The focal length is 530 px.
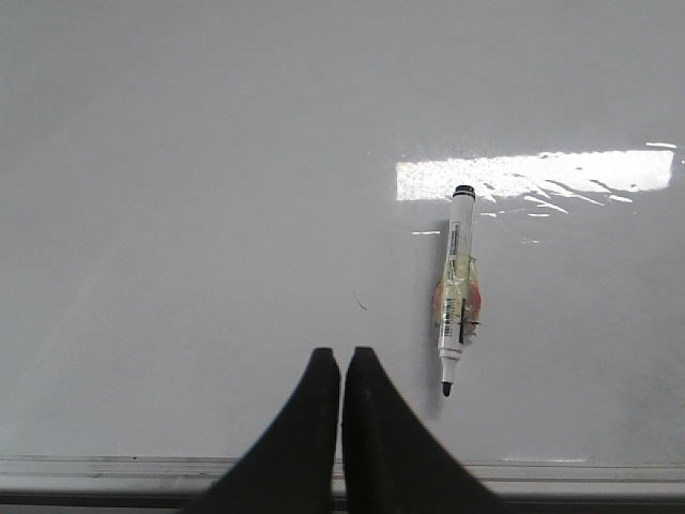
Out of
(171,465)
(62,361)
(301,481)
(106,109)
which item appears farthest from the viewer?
(106,109)

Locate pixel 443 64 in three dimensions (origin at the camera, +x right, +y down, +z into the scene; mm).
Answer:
(84, -143, 442)

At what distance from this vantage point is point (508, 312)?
1.139 feet

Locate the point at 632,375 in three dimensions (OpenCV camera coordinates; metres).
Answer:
(0.179, 0.087, 0.331)

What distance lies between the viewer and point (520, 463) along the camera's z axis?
30.9 cm

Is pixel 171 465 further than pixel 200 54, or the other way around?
pixel 200 54

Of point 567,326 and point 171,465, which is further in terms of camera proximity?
point 567,326

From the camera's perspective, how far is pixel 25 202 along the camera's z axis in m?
0.384

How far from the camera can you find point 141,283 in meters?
0.356

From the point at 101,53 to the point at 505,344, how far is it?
1.299ft

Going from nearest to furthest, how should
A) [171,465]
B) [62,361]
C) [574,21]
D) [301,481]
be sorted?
[301,481], [171,465], [62,361], [574,21]

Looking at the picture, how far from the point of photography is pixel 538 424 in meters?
0.318

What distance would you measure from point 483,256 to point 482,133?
0.347 feet

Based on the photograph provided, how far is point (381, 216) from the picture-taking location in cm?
37.9

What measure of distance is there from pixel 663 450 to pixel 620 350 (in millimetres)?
60

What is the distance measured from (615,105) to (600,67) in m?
0.039

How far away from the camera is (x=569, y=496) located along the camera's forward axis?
0.989ft

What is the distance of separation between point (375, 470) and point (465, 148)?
0.360 metres

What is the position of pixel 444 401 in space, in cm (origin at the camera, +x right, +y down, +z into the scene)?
(6.2, 10.1, 32.3)

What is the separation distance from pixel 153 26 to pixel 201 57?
58mm

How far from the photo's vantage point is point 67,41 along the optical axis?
17.87 inches

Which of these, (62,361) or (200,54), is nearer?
(62,361)

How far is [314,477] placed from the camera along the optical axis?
6.8cm
